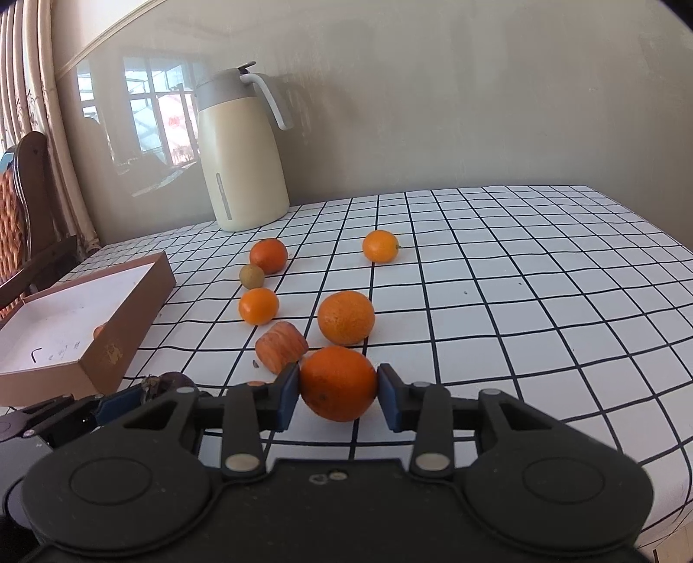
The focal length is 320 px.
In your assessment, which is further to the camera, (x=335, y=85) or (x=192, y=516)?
(x=335, y=85)

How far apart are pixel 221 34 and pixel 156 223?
460mm

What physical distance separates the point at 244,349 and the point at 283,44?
54.2cm

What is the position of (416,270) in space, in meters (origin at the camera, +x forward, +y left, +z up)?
(0.301, -0.072, 0.023)

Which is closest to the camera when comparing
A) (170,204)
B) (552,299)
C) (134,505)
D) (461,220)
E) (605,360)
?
(134,505)

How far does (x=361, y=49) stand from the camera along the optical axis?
17.54 inches

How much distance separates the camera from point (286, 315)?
0.904 ft

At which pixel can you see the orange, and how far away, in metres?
(338, 383), 0.120 metres

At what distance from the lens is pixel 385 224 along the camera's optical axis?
16.63 inches

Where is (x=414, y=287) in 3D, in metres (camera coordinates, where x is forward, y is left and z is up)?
(0.277, -0.065, 0.006)

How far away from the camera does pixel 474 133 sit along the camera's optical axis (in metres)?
0.491

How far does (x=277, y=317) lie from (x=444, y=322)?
0.452 feet

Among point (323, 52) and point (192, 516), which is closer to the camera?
point (192, 516)

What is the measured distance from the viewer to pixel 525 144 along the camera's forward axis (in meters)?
0.479

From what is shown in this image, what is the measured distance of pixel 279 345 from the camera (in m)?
0.204

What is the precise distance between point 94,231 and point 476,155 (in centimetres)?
95.7

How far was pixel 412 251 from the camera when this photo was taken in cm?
33.9

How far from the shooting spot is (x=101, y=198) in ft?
2.177
